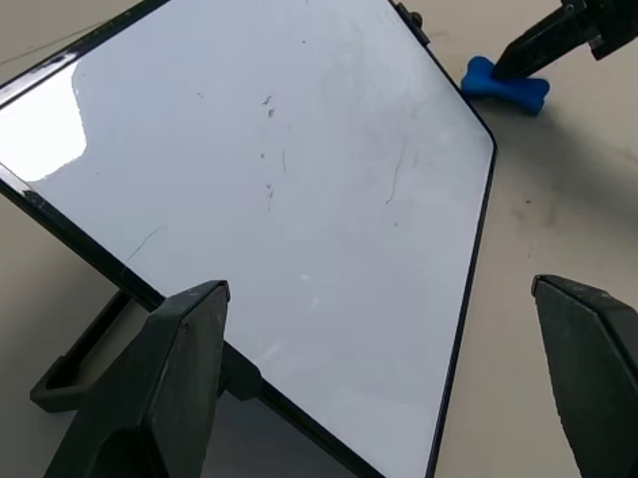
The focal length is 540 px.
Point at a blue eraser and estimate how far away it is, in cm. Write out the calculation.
Location: (504, 88)
Edge pixels: (465, 73), (543, 103)
Apparent size = sqrt((543 - 465)^2 + (103 - 73)^2) = 84 px
True size: about 6.9 cm
Distance from the camera = focal length * true size / apparent size = 540 * 6.9 / 84 = 44.4 cm
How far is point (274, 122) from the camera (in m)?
0.233
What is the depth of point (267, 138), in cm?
22.7
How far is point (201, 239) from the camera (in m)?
0.184
